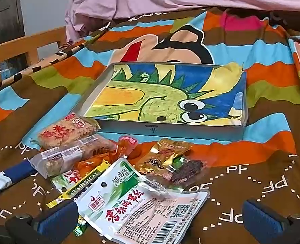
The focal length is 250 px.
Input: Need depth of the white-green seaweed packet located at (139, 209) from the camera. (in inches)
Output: Its depth is about 11.6 in.
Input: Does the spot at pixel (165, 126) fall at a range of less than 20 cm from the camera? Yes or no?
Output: no
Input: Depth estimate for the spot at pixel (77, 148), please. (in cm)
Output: Around 39.7 cm.
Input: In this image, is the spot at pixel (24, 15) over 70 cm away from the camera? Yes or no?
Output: yes
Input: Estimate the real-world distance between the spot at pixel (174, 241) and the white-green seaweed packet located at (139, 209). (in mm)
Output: It's about 79 mm.
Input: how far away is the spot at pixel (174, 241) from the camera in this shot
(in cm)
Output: 22.6 cm or so.
